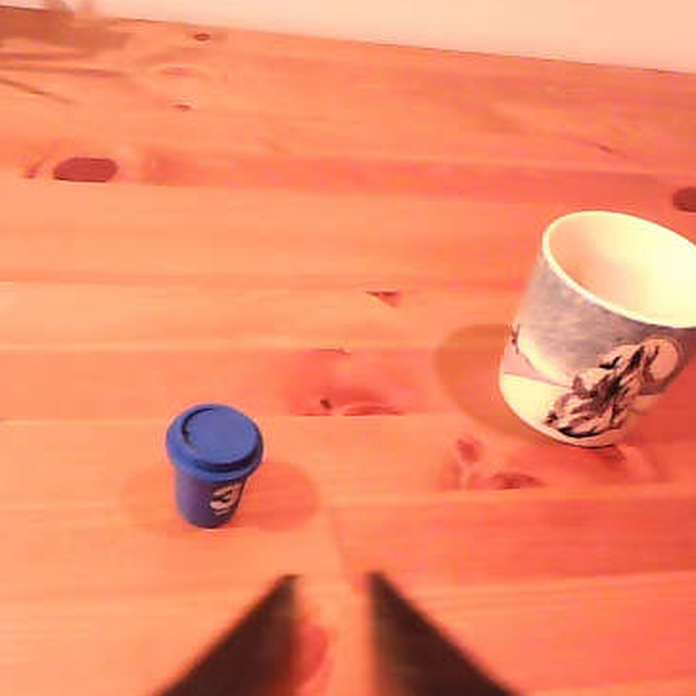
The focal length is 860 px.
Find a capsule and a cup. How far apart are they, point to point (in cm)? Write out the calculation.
Capsule: at (215, 463), depth ~ 31.1 cm
Cup: at (614, 326), depth ~ 35.8 cm
Gap across the image ~ 16.9 cm
Depth gap = 35.8 - 31.1 = 4.7 cm
Total distance = sqrt(gap across the image**2 + depth gap**2) = sqrt(16.9**2 + 4.7**2) = 17.5 cm
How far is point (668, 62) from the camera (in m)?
0.765
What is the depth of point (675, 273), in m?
0.406
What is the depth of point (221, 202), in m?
0.506
